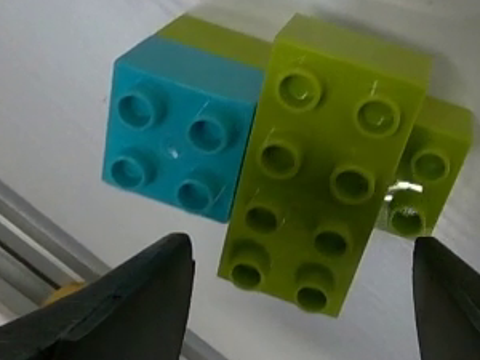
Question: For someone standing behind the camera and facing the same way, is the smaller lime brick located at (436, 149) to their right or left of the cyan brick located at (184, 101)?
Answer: right

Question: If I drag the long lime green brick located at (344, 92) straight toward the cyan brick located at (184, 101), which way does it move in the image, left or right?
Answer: left

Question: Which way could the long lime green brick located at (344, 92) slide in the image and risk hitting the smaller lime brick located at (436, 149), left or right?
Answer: right

